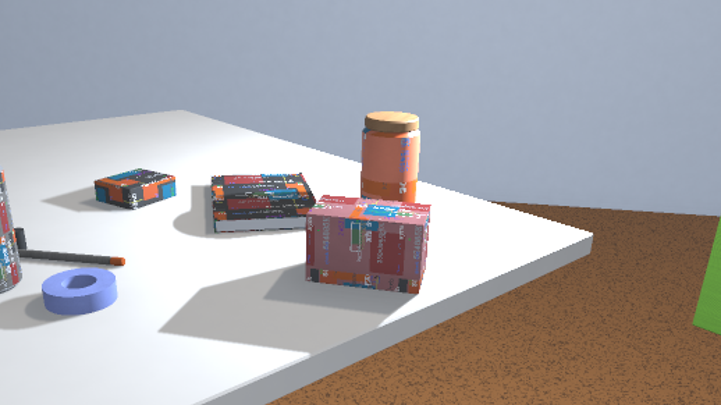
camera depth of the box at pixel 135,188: 880 millimetres
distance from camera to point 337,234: 662 millimetres
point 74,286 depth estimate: 637 millimetres
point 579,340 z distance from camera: 2437 millimetres
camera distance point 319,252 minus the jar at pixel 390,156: -179 millimetres
